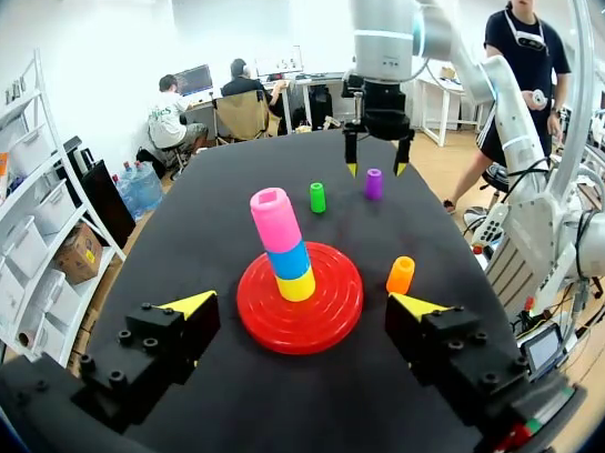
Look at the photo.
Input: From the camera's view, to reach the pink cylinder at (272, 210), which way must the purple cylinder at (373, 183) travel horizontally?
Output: left
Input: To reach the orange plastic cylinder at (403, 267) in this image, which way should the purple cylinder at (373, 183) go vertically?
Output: down
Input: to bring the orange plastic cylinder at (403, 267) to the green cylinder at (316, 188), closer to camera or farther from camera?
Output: farther
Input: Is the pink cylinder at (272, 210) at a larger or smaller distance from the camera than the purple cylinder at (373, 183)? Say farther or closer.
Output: closer
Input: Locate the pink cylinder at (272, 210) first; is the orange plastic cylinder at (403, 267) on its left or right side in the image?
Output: right
